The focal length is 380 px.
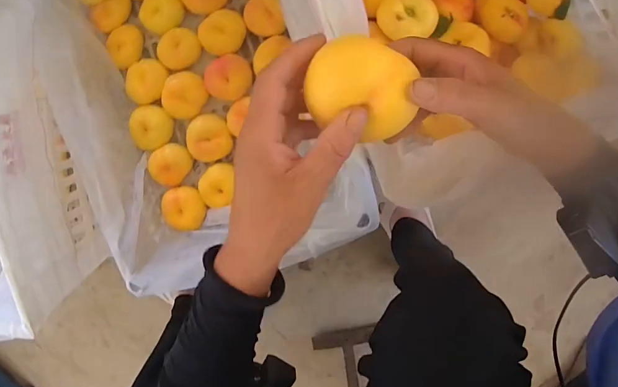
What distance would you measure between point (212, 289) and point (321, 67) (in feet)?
0.53

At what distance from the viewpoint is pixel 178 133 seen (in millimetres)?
572

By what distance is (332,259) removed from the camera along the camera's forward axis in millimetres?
675

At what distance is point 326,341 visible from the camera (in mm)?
672

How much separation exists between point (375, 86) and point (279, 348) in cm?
61.1

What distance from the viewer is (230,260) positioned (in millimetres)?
243

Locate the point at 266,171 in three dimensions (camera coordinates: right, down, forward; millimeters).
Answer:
(-25, -13, 227)

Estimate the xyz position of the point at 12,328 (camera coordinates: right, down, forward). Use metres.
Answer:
(-0.391, 0.175, 0.366)

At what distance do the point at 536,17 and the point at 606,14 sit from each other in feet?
0.51

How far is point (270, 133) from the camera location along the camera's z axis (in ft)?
0.74

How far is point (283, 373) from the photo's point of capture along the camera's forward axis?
320 millimetres

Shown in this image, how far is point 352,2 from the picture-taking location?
29.7 cm

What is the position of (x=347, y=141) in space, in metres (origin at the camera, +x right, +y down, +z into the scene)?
(0.023, -0.031, 0.226)

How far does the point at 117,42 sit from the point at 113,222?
0.926ft

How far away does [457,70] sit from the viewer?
22.8 cm

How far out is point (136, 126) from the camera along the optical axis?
539mm
